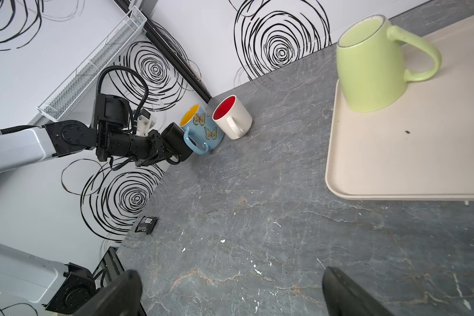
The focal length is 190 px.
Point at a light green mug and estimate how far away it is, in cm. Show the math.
Position in the image: (374, 75)
Endpoints: (357, 23), (403, 93)
Span in the image = sqrt((403 - 357)**2 + (93 - 23)**2) = 84 px
Real span ~ 11.8 cm
Depth = focal length * real span / span in the image = 190 * 11.8 / 84 = 26.7 cm
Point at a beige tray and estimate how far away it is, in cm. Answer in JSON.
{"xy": [448, 161], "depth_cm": 21.0}
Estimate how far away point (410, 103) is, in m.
0.273
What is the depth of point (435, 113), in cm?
24.4
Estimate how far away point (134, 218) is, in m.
0.764
